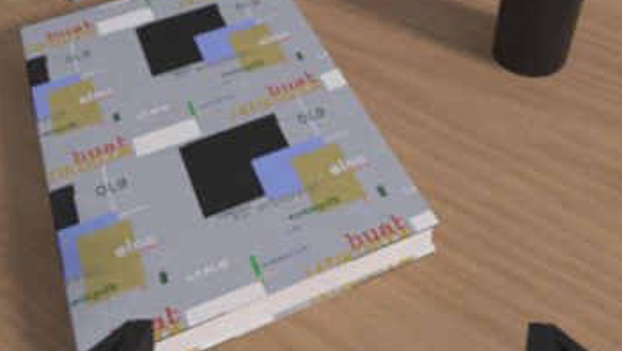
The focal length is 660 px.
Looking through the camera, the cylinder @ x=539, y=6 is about 27.7 cm away.
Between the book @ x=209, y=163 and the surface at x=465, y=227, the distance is 10.5 cm.
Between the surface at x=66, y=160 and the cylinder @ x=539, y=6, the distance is 20.9 cm.
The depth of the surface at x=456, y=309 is 24.3 cm.
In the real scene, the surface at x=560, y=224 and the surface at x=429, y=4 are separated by 14.6 cm, point to point.
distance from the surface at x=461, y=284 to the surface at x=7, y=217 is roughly 18.8 cm
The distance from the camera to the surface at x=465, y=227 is 26.3 cm.
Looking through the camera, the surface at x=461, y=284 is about 24.8 cm away.
